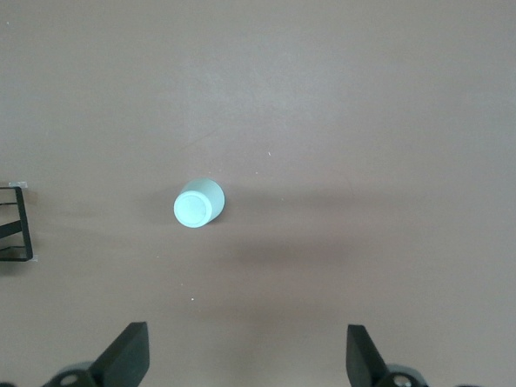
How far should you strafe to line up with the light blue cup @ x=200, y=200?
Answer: Left by 9.2 cm.
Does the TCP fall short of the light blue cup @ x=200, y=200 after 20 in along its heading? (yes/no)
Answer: No.
